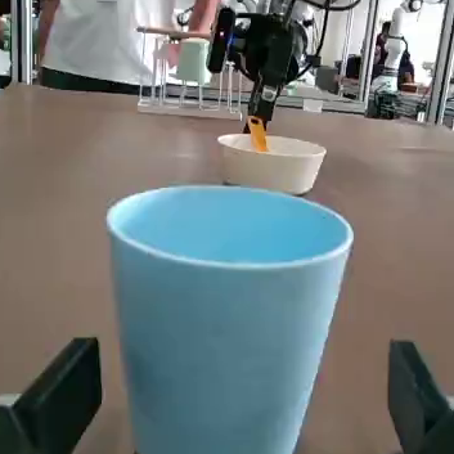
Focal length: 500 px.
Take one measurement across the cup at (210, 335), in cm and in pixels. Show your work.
Physical span ≈ 6.3 cm
Opposite edges: (120, 335), (328, 335)
Apparent span = 328 − 120 = 208 px
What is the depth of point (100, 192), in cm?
46.2
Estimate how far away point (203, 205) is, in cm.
18.8
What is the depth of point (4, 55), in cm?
120.5
